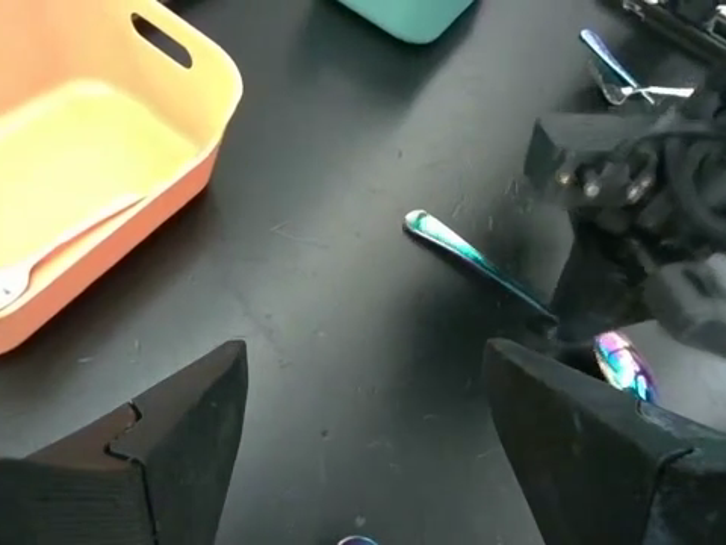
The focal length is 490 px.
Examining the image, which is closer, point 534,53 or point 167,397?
point 167,397

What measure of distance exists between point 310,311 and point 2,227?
7.01 inches

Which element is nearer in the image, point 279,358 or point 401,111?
point 279,358

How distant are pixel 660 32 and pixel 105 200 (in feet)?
1.972

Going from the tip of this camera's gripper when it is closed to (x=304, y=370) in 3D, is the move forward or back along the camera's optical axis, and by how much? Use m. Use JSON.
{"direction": "forward", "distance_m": 0.162}

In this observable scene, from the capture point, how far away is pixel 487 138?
0.406 metres

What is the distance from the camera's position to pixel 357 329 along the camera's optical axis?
0.961 ft

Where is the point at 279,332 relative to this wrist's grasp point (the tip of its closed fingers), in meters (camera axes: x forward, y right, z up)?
(0.167, -0.049, -0.014)

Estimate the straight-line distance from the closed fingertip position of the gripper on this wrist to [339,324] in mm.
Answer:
182

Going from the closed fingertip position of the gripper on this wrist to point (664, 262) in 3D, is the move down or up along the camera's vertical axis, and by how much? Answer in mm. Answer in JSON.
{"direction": "up", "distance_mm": 25}

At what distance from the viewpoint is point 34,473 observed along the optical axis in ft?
0.123

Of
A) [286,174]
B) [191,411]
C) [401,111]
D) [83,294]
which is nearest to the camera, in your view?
[191,411]

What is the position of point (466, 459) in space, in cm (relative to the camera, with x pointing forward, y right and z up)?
(27.5, 5.7, -10.4)

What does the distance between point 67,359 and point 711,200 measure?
0.319 m

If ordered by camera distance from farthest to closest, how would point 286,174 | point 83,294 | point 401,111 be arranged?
point 401,111
point 286,174
point 83,294

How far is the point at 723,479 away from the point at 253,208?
0.939ft

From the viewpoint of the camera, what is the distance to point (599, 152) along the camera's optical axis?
230mm

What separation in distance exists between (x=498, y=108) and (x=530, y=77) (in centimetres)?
6.3

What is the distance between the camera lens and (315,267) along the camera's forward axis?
30.4cm

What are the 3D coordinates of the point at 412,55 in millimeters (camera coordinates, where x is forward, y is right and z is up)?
(428, 41, 187)

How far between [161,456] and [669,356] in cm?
37.8

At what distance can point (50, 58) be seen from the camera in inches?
11.11

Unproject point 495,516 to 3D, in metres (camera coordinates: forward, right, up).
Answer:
(0.264, 0.070, -0.130)

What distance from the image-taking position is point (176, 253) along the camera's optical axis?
11.07 inches

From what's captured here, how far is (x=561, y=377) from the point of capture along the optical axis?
0.287 ft

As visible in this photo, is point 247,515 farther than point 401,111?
No

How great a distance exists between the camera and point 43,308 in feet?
0.712
